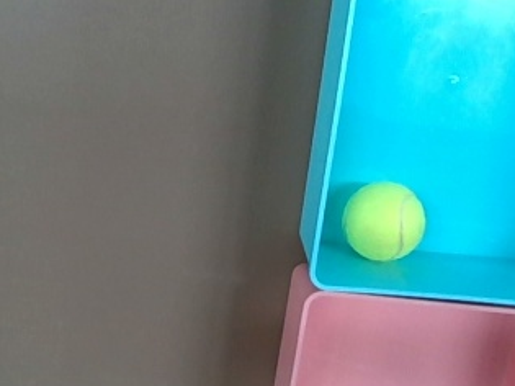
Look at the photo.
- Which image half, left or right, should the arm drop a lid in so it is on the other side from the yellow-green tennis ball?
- left
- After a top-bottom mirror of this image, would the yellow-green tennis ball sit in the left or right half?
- right
